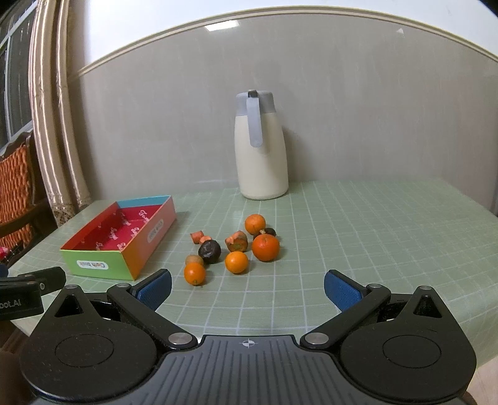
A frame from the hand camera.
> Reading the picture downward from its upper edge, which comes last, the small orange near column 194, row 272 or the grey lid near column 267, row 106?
The small orange.
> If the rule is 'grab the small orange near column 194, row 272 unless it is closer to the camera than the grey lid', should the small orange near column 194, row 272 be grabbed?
No.
